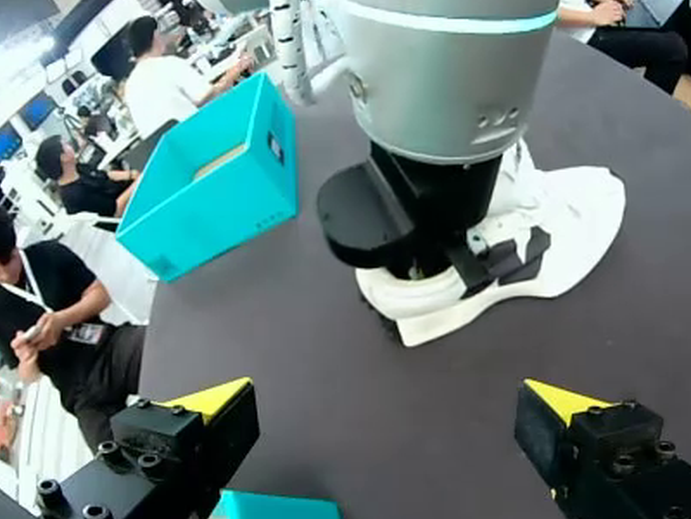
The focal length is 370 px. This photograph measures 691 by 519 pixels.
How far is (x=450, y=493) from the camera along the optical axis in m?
0.26

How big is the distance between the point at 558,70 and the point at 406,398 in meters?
0.60

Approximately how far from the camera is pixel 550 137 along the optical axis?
432 millimetres

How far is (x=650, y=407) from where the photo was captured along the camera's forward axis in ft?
0.69

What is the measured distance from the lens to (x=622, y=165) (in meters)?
0.35

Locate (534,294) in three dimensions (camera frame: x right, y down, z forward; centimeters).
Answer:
(17.9, 3.5, 31.4)

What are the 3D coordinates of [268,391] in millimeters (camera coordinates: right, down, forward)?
(-92, 153, 401)

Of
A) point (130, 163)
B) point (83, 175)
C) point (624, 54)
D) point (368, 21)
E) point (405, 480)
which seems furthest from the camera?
point (83, 175)

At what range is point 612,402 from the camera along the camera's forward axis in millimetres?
232

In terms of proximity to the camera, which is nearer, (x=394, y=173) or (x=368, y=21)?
(x=368, y=21)

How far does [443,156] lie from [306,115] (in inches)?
27.43

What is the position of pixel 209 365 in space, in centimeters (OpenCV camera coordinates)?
(-19.0, 14.6, 46.7)

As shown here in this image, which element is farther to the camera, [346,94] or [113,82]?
[113,82]

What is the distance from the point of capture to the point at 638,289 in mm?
271

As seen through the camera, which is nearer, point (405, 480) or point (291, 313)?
point (405, 480)

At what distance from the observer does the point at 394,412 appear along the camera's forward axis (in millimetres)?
325

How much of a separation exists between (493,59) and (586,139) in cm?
40.8

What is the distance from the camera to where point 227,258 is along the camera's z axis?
58.9 cm

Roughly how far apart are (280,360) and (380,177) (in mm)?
275

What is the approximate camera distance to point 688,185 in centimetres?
28.8

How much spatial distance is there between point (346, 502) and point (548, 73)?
703 mm

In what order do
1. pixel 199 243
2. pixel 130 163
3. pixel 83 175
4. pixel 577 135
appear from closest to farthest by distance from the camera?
1. pixel 577 135
2. pixel 199 243
3. pixel 130 163
4. pixel 83 175

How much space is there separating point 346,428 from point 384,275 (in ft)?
0.52
